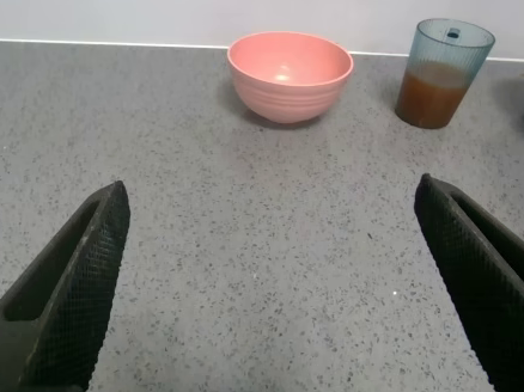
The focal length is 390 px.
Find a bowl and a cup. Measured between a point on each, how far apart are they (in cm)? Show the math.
Bowl: at (290, 74), depth ≈ 52.0 cm
Cup: at (446, 72), depth ≈ 43.0 cm
Difference in the image plane ≈ 16.7 cm
Depth difference = 52.0 - 43.0 = 9.0 cm
Straight-line distance = sqrt(difference in the image plane^2 + depth difference^2) = sqrt(16.7^2 + 9.0^2) = 19.0 cm
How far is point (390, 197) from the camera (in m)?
0.393
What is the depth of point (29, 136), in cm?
44.2
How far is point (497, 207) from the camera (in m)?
0.389
